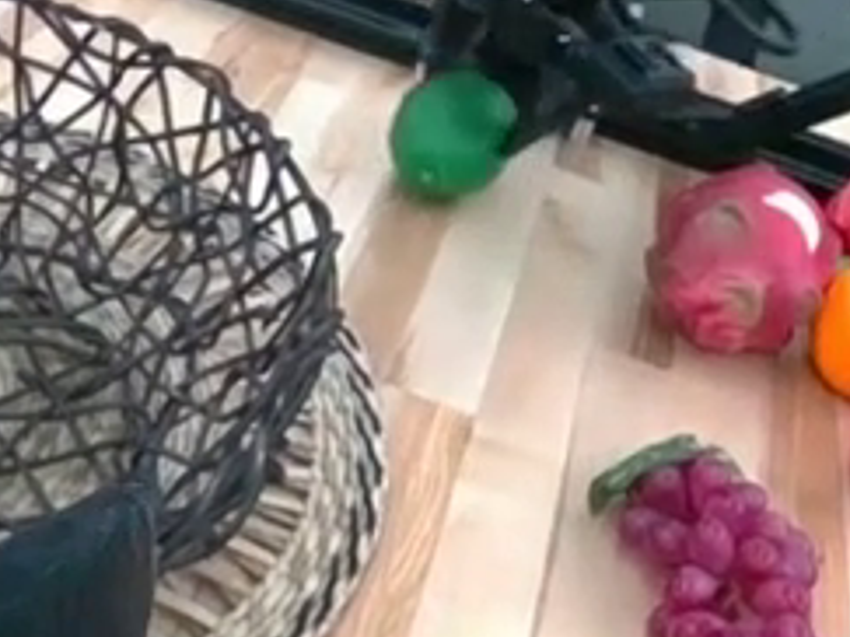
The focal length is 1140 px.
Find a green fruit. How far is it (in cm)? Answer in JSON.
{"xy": [456, 110], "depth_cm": 59.1}
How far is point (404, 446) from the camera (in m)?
0.48
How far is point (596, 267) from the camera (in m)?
0.62
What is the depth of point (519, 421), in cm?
51.2
